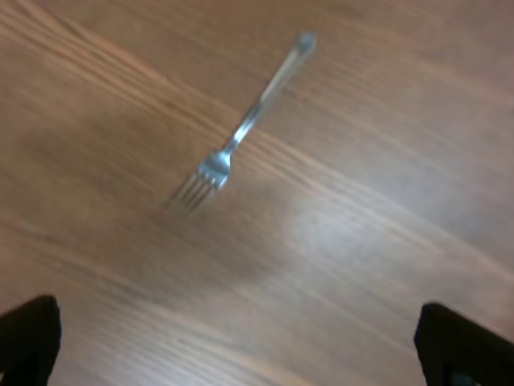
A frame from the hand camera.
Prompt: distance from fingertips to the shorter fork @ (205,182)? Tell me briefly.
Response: The gap from the gripper tips to the shorter fork @ (205,182) is around 8.2 inches.

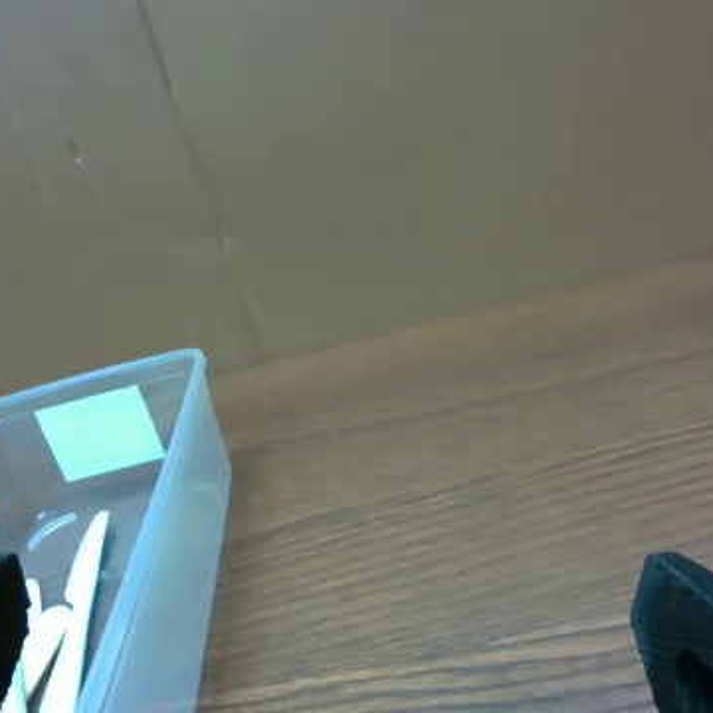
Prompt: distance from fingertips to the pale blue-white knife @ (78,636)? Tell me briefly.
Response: The gap from the gripper tips to the pale blue-white knife @ (78,636) is around 13.0 inches.

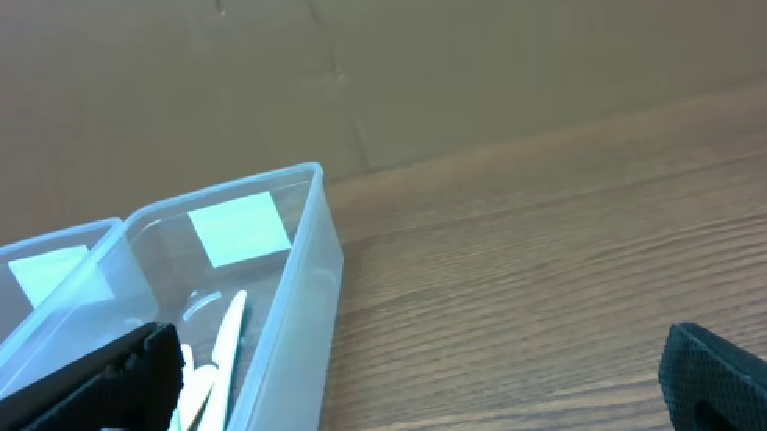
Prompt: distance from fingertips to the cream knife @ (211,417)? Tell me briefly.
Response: The gap from the gripper tips to the cream knife @ (211,417) is around 12.5 inches.

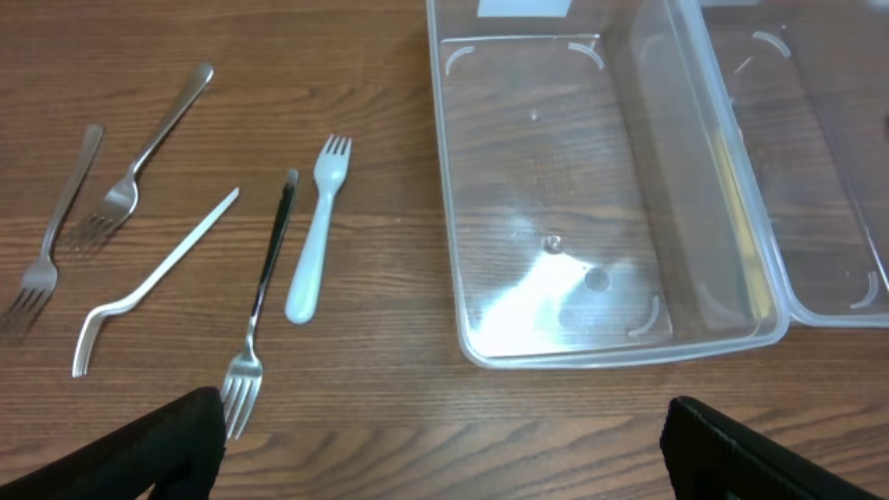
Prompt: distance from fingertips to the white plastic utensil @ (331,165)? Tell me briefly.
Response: The gap from the gripper tips to the white plastic utensil @ (331,165) is around 11.8 inches.

